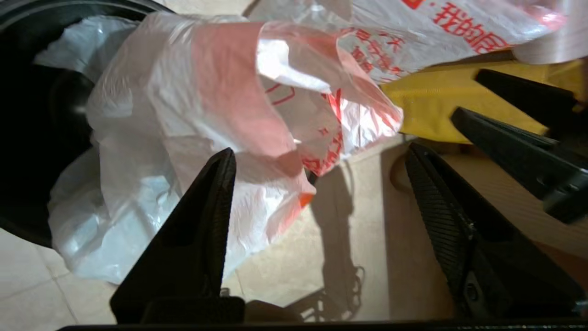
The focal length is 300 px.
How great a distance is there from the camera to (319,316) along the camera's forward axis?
2.910 ft

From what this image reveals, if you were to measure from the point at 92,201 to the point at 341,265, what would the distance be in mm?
738

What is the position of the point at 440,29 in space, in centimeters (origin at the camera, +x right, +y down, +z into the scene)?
(18.5, -17.4, 37.5)

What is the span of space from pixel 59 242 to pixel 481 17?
49.9cm

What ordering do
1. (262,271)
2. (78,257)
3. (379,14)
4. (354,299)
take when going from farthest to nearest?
(354,299) → (262,271) → (379,14) → (78,257)

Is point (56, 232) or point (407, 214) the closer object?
point (56, 232)

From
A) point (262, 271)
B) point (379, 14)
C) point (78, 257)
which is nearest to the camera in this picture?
point (78, 257)

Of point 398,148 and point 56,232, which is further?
point 398,148

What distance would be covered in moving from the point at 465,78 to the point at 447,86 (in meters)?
0.036

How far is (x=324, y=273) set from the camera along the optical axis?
0.862 metres

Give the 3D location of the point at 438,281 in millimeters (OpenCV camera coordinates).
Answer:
(595, 467, 1222)

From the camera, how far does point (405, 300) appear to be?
1125mm

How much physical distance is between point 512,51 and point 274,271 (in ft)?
2.199

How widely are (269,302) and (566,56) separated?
2.534 ft

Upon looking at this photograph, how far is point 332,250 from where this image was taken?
0.857 metres

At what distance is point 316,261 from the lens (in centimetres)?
83.3

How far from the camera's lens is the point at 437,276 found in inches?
47.52

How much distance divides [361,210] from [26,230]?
0.754 metres

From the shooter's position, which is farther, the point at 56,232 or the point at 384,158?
the point at 384,158

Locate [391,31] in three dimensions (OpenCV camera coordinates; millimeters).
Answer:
(134, -188, 411)

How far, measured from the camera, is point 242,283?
72.1cm

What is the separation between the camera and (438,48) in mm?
394

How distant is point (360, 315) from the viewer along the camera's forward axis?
3.278 ft
